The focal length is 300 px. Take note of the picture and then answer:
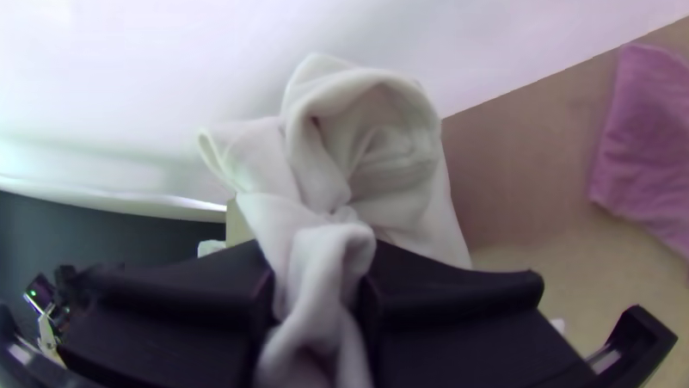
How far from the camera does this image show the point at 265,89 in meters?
0.357

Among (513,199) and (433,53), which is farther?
(433,53)

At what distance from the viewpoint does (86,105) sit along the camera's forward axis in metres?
0.323

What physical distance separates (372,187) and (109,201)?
1.412 metres

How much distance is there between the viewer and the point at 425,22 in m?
0.243

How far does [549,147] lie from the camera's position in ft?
0.757

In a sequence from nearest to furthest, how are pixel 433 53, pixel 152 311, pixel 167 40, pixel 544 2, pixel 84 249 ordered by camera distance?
pixel 152 311 < pixel 544 2 < pixel 167 40 < pixel 433 53 < pixel 84 249

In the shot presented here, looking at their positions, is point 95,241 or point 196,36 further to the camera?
point 95,241

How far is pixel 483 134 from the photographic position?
0.948ft

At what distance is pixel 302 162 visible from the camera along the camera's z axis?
3.51 inches

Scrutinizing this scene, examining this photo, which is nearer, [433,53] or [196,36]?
[196,36]

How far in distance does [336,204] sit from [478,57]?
29.5 centimetres

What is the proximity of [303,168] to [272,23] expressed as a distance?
0.721ft

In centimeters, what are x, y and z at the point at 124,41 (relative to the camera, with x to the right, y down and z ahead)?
(-23.7, -15.8, 22.0)

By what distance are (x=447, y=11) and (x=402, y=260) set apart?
0.256 meters

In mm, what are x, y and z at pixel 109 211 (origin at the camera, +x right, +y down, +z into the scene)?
(-1310, 146, 1282)

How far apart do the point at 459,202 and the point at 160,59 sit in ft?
1.241

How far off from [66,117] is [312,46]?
18.63 inches

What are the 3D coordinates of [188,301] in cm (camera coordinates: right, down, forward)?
(-2.3, 1.7, 3.9)

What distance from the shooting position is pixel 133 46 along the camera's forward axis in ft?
0.758

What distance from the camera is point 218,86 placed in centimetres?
33.8

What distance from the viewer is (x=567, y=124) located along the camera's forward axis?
21.4 cm

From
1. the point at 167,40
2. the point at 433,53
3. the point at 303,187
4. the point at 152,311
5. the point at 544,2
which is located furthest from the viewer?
the point at 433,53
